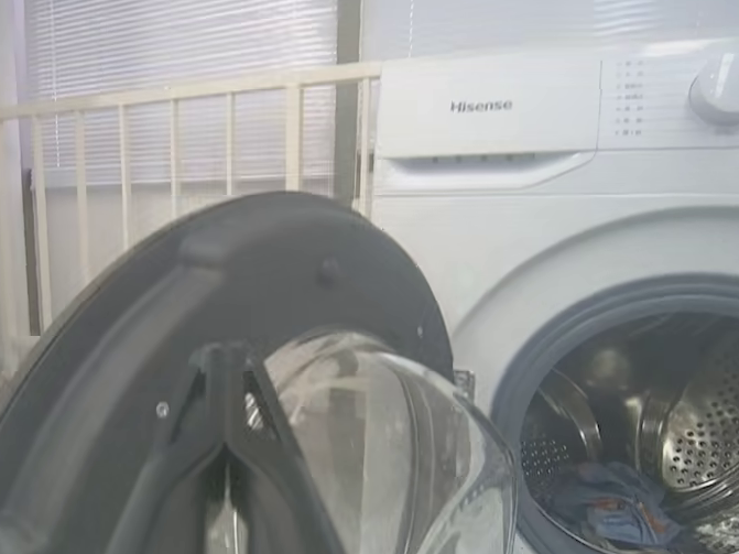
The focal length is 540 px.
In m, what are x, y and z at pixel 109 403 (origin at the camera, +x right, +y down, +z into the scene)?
(-0.096, 0.049, 0.185)

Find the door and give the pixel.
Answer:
(88, 373)

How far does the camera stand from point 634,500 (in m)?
0.696

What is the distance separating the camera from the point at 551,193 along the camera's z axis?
50.5 cm

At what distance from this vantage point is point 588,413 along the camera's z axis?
0.858 m

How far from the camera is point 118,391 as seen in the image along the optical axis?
189 millimetres

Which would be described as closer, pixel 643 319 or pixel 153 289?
pixel 153 289

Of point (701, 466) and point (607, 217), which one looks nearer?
point (607, 217)

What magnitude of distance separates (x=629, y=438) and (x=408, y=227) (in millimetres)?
532

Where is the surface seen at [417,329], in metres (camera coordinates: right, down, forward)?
(0.035, 0.041, 0.424)

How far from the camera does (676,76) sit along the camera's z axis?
48.5cm

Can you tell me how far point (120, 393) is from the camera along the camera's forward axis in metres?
0.188

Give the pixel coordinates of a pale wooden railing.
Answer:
(154,153)

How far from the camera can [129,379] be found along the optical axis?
0.193 m

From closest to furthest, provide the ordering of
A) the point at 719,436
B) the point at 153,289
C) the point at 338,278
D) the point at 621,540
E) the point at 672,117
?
the point at 153,289 < the point at 338,278 < the point at 672,117 < the point at 621,540 < the point at 719,436

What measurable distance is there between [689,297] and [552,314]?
105 mm

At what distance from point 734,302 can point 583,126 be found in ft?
0.617

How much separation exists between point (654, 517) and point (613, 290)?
32.5cm

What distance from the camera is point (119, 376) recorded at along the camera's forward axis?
0.636ft
